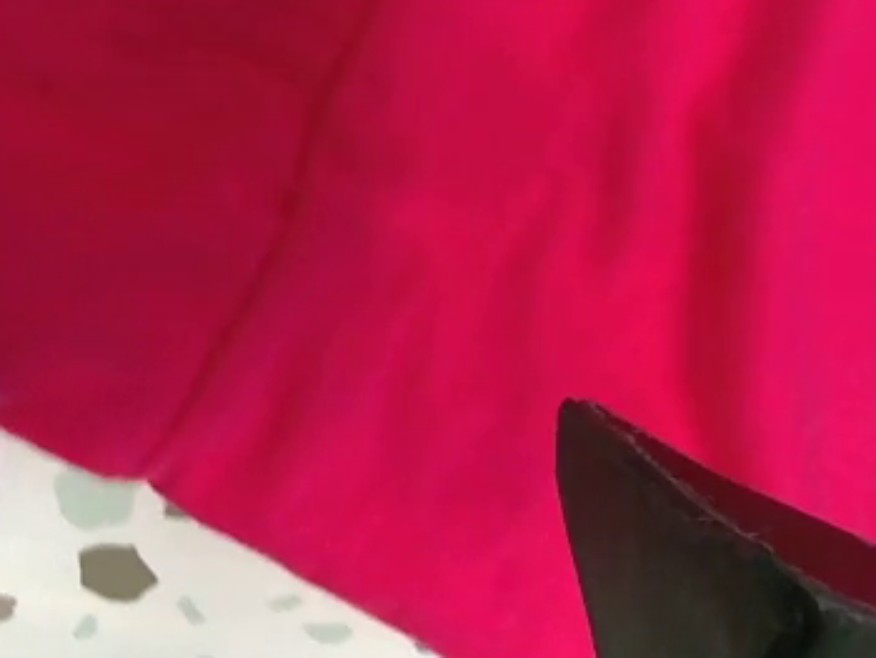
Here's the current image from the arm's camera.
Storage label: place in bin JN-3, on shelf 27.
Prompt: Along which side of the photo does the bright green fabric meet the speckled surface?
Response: The fabric is pinkish red, not green; it meets the surface at the lower left.

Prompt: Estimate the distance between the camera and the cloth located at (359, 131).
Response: 17.4 cm.

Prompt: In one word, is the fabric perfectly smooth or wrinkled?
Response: Wrinkled

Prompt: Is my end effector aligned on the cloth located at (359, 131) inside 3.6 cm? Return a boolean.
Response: True

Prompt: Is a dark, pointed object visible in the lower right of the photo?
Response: Yes, a dark, pointed object is visible in the lower right.

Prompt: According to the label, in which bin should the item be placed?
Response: The item should be placed in bin JN-3.

